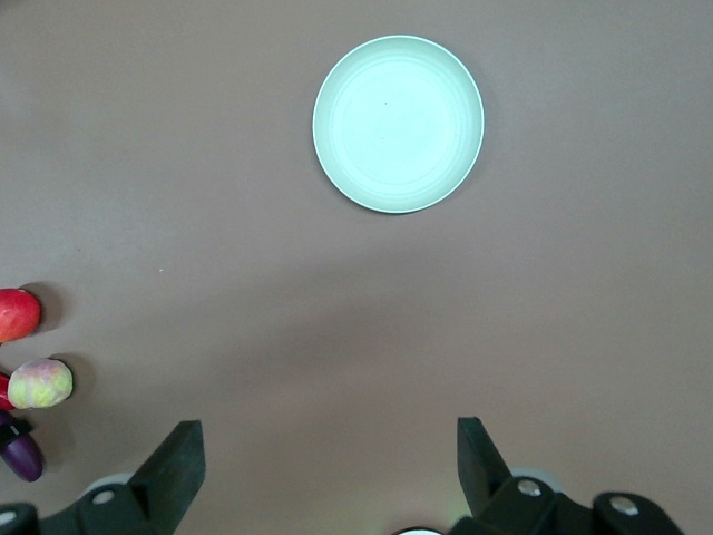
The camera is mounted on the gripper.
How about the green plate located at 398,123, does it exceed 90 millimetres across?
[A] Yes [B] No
[A]

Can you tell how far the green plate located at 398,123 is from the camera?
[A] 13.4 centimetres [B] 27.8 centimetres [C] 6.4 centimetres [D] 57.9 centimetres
[D]

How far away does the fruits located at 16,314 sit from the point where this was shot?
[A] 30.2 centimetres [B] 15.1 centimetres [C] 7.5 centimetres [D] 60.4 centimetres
[D]

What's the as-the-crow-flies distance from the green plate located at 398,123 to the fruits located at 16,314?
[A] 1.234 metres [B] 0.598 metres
[B]

